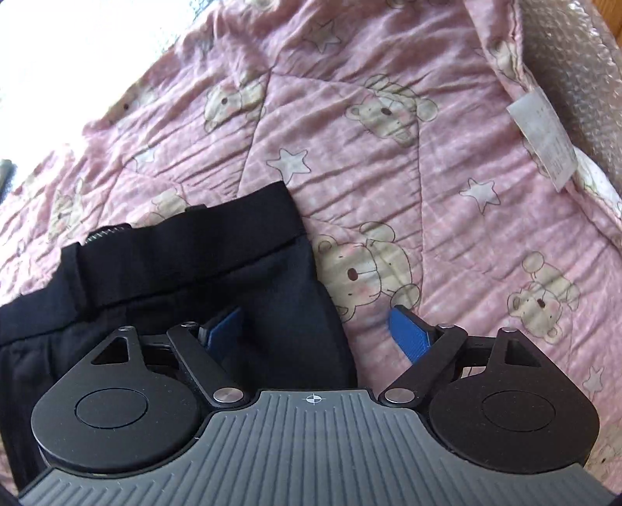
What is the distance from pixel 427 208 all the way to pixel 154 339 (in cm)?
16.2

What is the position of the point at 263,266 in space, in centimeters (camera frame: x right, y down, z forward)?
(-2.9, 1.1, 15.5)

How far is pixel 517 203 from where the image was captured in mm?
165

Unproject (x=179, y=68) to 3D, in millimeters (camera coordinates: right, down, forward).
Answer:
(-137, -177, 223)

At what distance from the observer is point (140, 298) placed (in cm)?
13.4

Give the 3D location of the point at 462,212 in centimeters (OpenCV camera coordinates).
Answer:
(9.5, -2.2, 16.9)

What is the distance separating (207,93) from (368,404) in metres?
0.253

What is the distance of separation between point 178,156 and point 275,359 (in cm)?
16.5

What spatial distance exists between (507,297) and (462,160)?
9.8cm

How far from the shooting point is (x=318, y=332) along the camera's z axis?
0.414 feet

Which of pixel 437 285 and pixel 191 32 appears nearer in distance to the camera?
pixel 437 285

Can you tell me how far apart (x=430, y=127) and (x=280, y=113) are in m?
0.111

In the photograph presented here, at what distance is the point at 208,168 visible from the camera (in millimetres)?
190

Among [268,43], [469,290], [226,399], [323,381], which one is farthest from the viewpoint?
[268,43]

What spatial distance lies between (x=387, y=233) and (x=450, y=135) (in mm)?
91

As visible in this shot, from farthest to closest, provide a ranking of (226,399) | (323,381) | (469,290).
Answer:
1. (469,290)
2. (323,381)
3. (226,399)

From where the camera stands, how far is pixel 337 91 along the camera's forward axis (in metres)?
0.198

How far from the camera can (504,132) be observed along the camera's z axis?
0.554ft

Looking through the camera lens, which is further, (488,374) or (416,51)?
(416,51)

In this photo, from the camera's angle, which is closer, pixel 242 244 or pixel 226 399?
pixel 226 399

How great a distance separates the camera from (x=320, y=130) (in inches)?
7.61

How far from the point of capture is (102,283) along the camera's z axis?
0.421 feet

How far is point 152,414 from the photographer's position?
0.157ft
